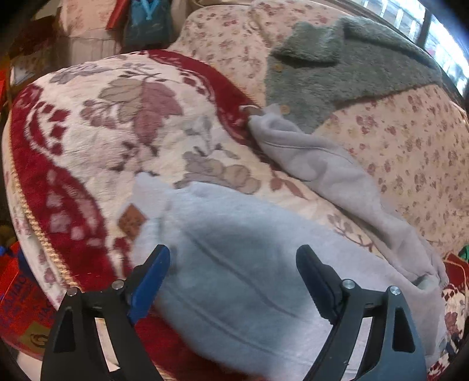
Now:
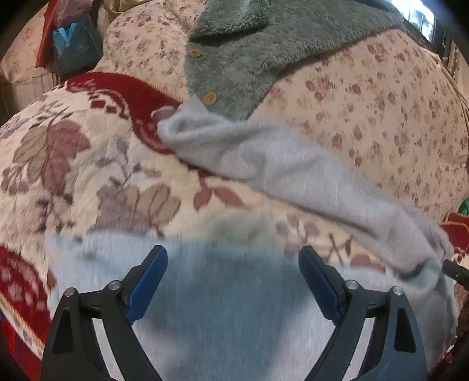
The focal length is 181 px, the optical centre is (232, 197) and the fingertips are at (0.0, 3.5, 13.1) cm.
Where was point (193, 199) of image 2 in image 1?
[269, 182]
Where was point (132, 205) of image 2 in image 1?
[218, 174]
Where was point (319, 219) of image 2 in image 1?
[352, 222]
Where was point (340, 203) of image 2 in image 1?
[371, 211]
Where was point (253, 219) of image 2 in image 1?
[312, 207]
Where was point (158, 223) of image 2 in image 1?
[245, 193]
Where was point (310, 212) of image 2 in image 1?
[347, 215]
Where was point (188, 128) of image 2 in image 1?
[277, 128]
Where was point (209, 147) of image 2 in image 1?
[289, 147]
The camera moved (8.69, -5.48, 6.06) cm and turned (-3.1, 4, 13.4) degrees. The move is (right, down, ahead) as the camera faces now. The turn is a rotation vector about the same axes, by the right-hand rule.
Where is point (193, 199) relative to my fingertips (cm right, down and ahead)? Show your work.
Same point in image 1: (269, 182)
Lens distortion: small
With the camera's turn undone = (269, 182) rotated by (3.1, -4, -13.4) degrees = (251, 166)
Shift in x = 251 - 193 = 58 px
Pixels from centre = 251 - 232 = 19 px
Depth = (focal length * move right - pixels from centre * move ahead) / shift = (181 * 8.69 - 19 * 6.06) / 58 = (1572.89 - 115.14) / 58 = 1457.75 / 58 = 25.1 cm
Right of the camera ~ -5.7 cm
Down from the camera ~ 0.3 cm
From the fingertips = (right, down, depth) - fingertips = (-5.7, 0.3, 25.1) - (0.0, 3.5, 13.1) = (-5.7, -3.2, 12.0) cm
Between the fingers? no
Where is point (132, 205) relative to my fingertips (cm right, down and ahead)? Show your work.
Same point in image 1: (218, 174)
Lens distortion: too large to triangulate
Estimated depth ~ 22.1 cm
Right of the camera ~ -13.8 cm
Down from the camera ~ 1.1 cm
From the fingertips = (right, down, depth) - fingertips = (-13.8, 1.1, 22.1) - (0.0, 3.5, 13.1) = (-13.8, -2.4, 9.0) cm
Between the fingers? no
